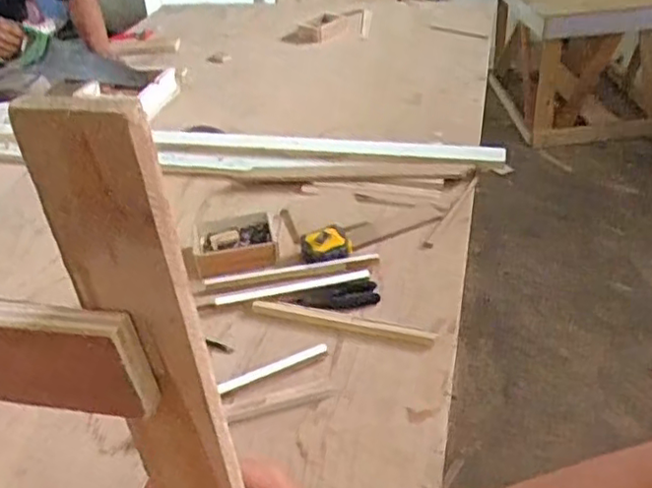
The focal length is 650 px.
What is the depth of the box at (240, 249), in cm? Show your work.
Endpoints: (192, 253), (277, 238)
Actual span ≈ 14.9 cm
Span in pixels = √((277 − 192)² + (253 − 238)²) = 86 px
Distance from the camera = focal length × actual span ÷ span in pixels = 650 × 14.9 ÷ 86 = 112.6 cm
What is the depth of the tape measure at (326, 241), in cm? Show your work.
Endpoints: (300, 249), (350, 241)
Actual span ≈ 8.7 cm
Span in pixels = √((350 − 300)² + (249 − 241)²) = 51 px
Distance from the camera = focal length × actual span ÷ span in pixels = 650 × 8.7 ÷ 51 = 110.9 cm
